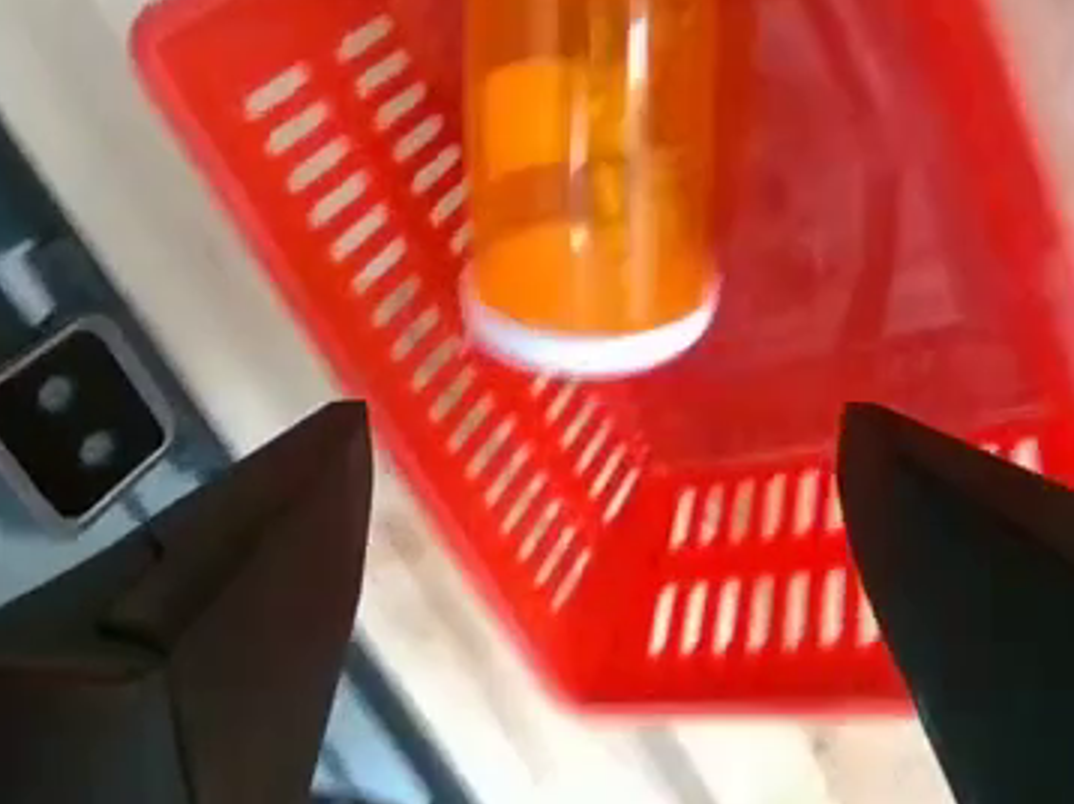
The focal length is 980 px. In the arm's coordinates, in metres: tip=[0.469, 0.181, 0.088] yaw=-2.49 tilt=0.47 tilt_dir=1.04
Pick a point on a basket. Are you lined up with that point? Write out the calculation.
Basket: at (448, 379)
Spot straight below the gripper: (783, 157)
Offset right in the picture ≈ -0.048 m
Offset up in the picture ≈ -0.039 m
Picture right, in the arm's axes = (cos(yaw), sin(yaw)) = (cos(-2.49), sin(-2.49)) = (-0.795, -0.606)
Picture up, in the arm's axes = (-sin(yaw), cos(yaw)) = (0.606, -0.795)
Move = offset right * picture right + offset up * picture up = -0.048 * (-0.795, -0.606) + (-0.039) * (0.606, -0.795) = (0.015, 0.060) m
New position = tip + move = (0.469, 0.181) + (0.015, 0.060) = (0.484, 0.241) m
Length of the move = sqrt(0.015^2 + 0.060^2) = 0.062 m
Lined up (within 0.02 m)? 0.062 >= 0.02, so no
